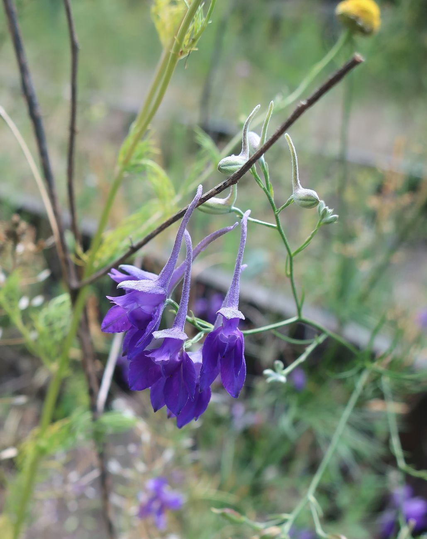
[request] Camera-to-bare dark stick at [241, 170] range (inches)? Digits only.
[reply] 4.8
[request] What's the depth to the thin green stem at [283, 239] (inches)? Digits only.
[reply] 5.4
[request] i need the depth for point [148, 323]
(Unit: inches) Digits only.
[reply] 5.0
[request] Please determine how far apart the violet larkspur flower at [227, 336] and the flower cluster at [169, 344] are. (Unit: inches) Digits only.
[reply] 0.4
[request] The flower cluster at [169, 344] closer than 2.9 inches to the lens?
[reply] no
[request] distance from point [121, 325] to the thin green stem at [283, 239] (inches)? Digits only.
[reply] 1.4
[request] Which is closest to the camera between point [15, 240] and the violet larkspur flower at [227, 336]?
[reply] violet larkspur flower at [227, 336]
